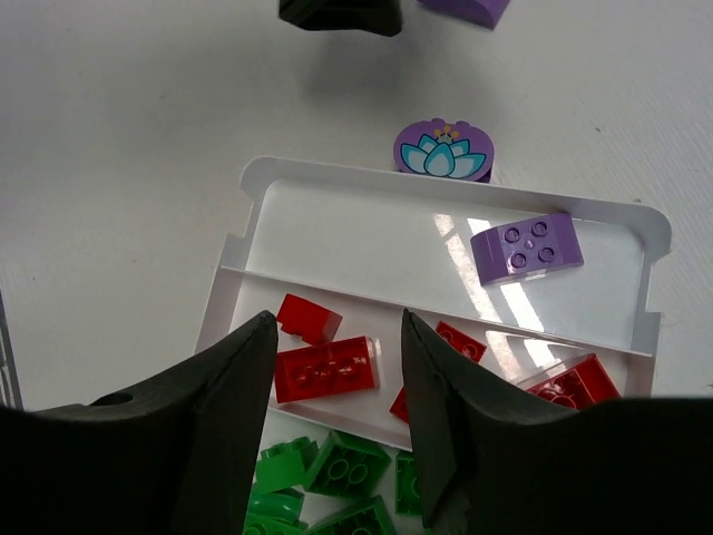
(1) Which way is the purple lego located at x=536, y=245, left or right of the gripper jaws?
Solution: Right.
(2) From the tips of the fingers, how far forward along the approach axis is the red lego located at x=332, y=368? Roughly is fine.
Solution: 44 mm.
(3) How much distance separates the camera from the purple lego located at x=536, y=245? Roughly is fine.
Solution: 259 mm.
